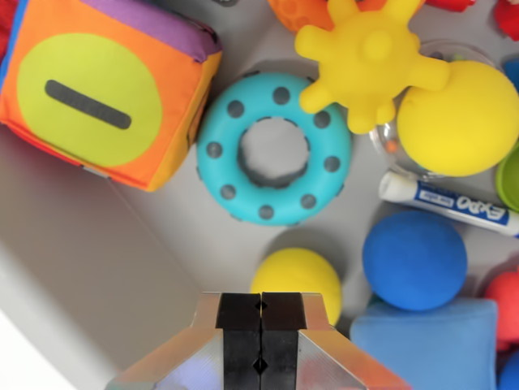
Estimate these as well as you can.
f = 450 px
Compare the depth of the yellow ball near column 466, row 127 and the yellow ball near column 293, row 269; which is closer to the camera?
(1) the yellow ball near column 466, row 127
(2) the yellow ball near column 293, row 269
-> 1
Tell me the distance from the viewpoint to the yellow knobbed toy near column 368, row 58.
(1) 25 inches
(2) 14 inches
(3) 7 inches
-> 3
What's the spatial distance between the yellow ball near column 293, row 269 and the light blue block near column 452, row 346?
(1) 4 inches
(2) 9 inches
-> 1
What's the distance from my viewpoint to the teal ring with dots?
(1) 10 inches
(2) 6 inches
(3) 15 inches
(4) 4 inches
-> 1
